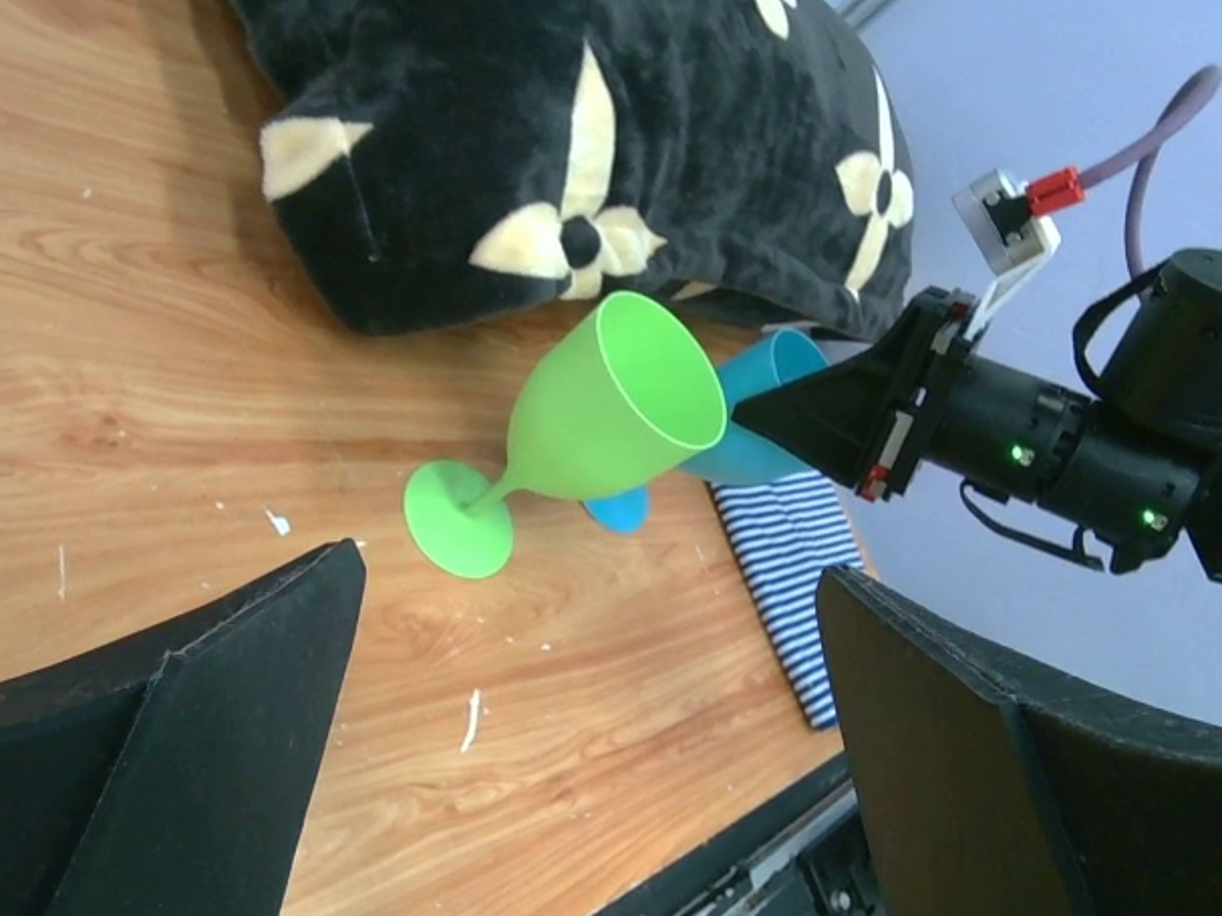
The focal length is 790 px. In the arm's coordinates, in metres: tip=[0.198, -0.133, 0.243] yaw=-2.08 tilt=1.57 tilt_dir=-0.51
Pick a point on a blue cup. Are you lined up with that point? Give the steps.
Blue cup: pixel (741, 460)
Going straight down, the gripper lands at: (170, 827)
Error right in the image ≈ 0.208 m
Error up in the image ≈ 0.223 m
Image right, in the arm's axes = (cos(yaw), sin(yaw)) = (cos(-2.08), sin(-2.08)) = (-0.487, -0.873)
Image up, in the arm's axes = (-sin(yaw), cos(yaw)) = (0.873, -0.487)
Move = error right × image right + error up × image up = 0.208 × (-0.487, -0.873) + 0.223 × (0.873, -0.487) = (0.093, -0.290) m
Goal = tip + move = (0.198, -0.133) + (0.093, -0.290) = (0.291, -0.423) m
Distance to move = √(0.093² + (-0.290)²) = 0.305 m
Lined up (within 0.02 m)? 0.305 ≥ 0.02, so no
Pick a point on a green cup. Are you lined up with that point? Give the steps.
Green cup: pixel (625, 399)
Going straight down, the gripper lands at: (170, 827)
Error right in the image ≈ 0.075 m
Error up in the image ≈ 0.149 m
Image right, in the arm's axes = (cos(yaw), sin(yaw)) = (cos(-2.08), sin(-2.08)) = (-0.487, -0.873)
Image up, in the arm's axes = (-sin(yaw), cos(yaw)) = (0.873, -0.487)
Move = error right × image right + error up × image up = 0.075 × (-0.487, -0.873) + 0.149 × (0.873, -0.487) = (0.094, -0.138) m
Goal = tip + move = (0.198, -0.133) + (0.094, -0.138) = (0.292, -0.271) m
Distance to move = √(0.094² + (-0.138)²) = 0.167 m
Lined up (within 0.02 m)? 0.167 ≥ 0.02, so no
